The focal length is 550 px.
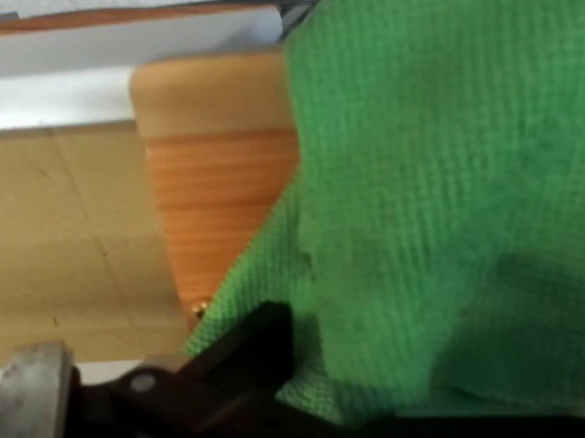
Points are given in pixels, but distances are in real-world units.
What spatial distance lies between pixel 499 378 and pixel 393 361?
2.3 cm

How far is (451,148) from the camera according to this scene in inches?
3.76

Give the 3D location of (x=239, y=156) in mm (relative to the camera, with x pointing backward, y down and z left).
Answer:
(-132, -15, 12)

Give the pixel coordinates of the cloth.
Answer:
(503, 167)

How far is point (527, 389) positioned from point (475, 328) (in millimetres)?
15

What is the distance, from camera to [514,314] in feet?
0.351

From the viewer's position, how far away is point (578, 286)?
0.098 meters

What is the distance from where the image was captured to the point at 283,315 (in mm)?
130

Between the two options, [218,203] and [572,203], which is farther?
[218,203]

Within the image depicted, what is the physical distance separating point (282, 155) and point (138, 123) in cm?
3.5

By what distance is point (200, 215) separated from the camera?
0.463 feet

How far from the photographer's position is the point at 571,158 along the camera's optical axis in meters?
0.096

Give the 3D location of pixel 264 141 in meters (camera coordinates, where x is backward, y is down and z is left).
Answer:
(-0.129, -0.018, 0.006)

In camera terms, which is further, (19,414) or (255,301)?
(255,301)

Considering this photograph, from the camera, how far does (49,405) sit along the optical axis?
0.313 ft

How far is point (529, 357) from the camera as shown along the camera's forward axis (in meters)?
0.107

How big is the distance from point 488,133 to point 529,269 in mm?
29
